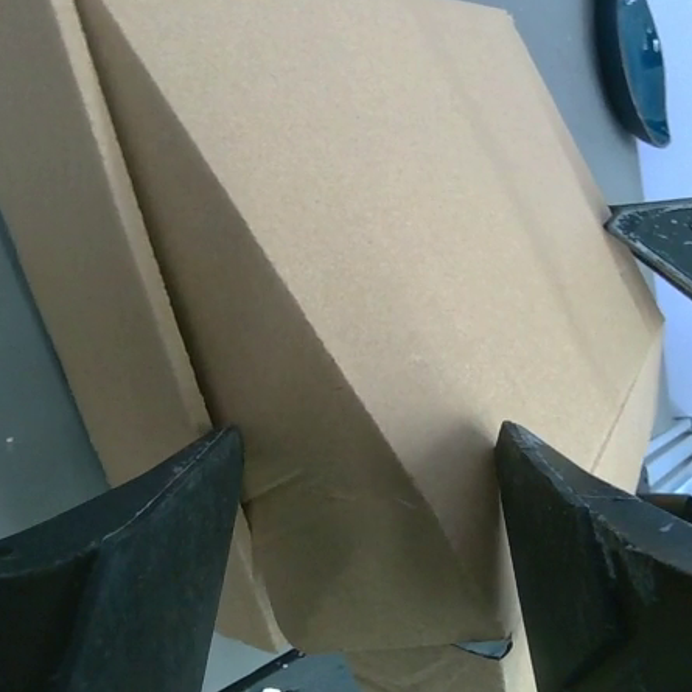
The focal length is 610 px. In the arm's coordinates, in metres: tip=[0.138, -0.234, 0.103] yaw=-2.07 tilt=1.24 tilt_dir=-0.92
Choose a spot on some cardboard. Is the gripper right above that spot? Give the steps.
Cardboard: pixel (14, 52)
Going straight down, the gripper lands at: (366, 438)
Gap right in the picture ≈ -0.075 m
Gap up in the picture ≈ 0.085 m
Picture right, in the arm's axes = (cos(yaw), sin(yaw)) = (cos(-2.07), sin(-2.07)) = (-0.479, -0.878)
Picture up, in the arm's axes = (-sin(yaw), cos(yaw)) = (0.878, -0.479)
Move = gap right · picture right + gap up · picture up = -0.075 · (-0.479, -0.878) + 0.085 · (0.878, -0.479) = (0.111, 0.025) m
Goal = tip + move = (0.138, -0.234) + (0.111, 0.025) = (0.249, -0.209) m
Distance to move = √(0.111² + 0.025²) = 0.114 m
Lined up (within 0.02 m)? 0.114 ≥ 0.02, so no
